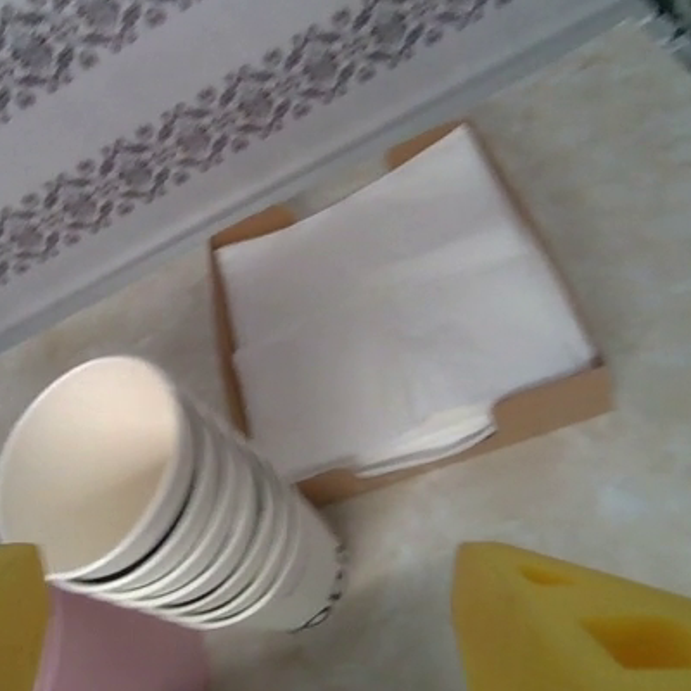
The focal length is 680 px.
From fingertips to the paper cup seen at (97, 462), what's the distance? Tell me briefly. Estimated at 8.1 in.
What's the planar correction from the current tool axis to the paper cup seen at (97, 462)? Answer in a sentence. Go 2.5 in to the left and 4.2 in down.
